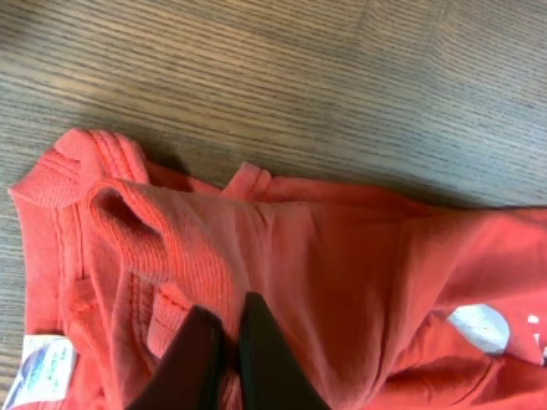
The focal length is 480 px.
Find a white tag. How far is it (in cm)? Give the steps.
Pixel: (49, 353)
Opposite edges: (19, 368), (68, 384)
Apparent size = √((68 - 19)² + (384 - 368)²) = 52 px
Actual size ≈ 2.3 cm
Distance from the camera = focal length × actual size / apparent size = 480 × 2.3 / 52 = 21.2 cm
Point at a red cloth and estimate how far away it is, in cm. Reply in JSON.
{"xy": [369, 265], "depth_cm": 22.1}
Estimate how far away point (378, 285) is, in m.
0.22
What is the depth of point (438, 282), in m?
0.23
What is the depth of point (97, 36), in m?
0.20
